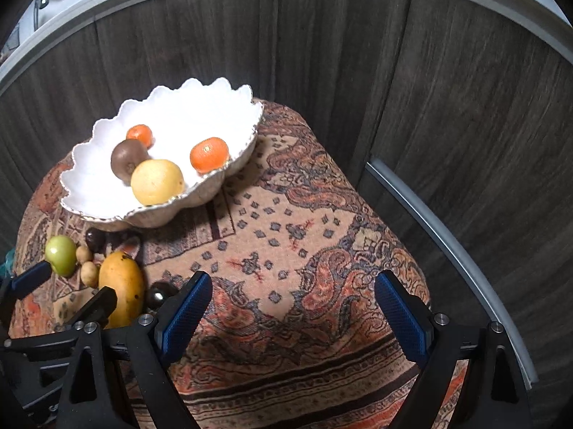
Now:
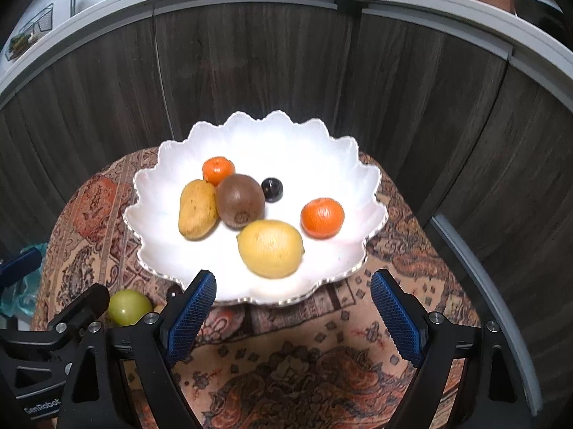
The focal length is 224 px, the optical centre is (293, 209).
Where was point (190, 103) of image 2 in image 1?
[132, 89]
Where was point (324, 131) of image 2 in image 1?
[227, 86]
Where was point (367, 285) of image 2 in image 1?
[251, 216]
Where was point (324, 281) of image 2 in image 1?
[176, 198]
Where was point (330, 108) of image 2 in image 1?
[267, 75]
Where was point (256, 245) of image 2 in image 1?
[137, 178]
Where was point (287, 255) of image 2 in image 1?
[159, 182]
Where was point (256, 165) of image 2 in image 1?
[173, 127]
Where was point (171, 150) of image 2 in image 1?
[103, 126]
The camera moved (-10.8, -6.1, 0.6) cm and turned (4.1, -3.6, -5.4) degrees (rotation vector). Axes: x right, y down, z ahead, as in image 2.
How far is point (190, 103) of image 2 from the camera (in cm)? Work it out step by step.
Match in image 1: (132, 89)
Lens distortion: too large to triangulate
Depth by eye ≈ 41.2 cm
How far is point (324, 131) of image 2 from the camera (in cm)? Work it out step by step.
Match in image 1: (227, 86)
Lens distortion: too large to triangulate
Depth by eye ≈ 30.3 cm
